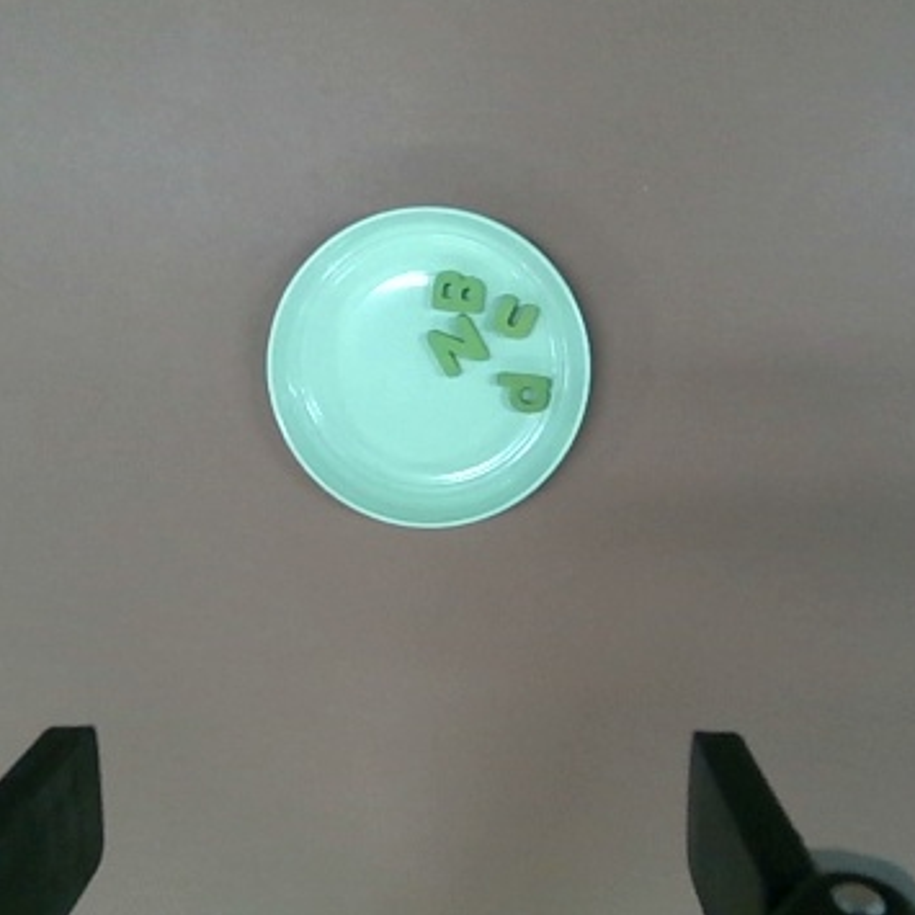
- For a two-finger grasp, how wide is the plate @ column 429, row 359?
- 19.8 centimetres.
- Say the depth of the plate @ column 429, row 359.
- 63.7 centimetres.
